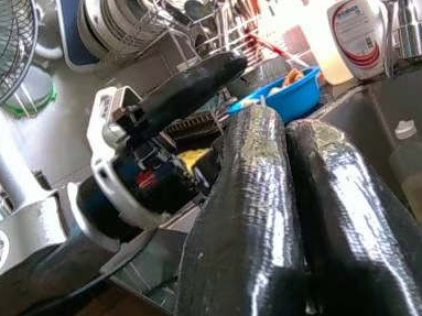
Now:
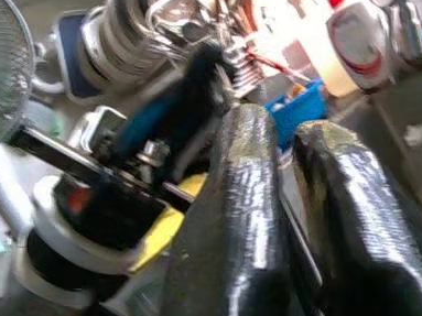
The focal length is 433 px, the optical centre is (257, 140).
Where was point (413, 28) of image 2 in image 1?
[411, 28]
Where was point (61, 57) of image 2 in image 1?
[60, 23]
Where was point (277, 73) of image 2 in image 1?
[275, 56]
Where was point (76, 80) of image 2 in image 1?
[74, 47]
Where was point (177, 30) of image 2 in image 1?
[180, 6]
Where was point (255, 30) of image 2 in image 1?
[257, 12]
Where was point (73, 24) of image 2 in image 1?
out of view
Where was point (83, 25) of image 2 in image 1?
out of view
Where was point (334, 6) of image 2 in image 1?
out of view
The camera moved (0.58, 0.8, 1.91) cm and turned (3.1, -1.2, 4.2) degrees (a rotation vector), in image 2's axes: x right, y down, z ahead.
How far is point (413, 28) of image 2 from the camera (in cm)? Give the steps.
Same point in image 1: (411, 28)
Lens distortion: small
Corrected for the turn = (411, 28) rotated by (-3.1, 1.2, -4.2) degrees = (411, 41)
Shift in y = 41 - 28 = 13 px
Pixels from centre = 41 - 140 = -99 px
Depth = (focal length * move down - pixels from centre * move ahead) / shift = (433 * 0.8 - (-99) * 1.91) / 13 = (346.4 - (-189.09)) / 13 = 535.49 / 13 = 41.2 cm
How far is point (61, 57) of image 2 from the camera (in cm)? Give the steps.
Same point in image 1: (60, 23)
Lens distortion: small
Corrected for the turn = (60, 23) rotated by (-3.1, 1.2, -4.2) degrees = (66, 63)
Shift in y = 63 - 57 = 6 px, too small to triangulate
Depth by eye: about 106.9 cm
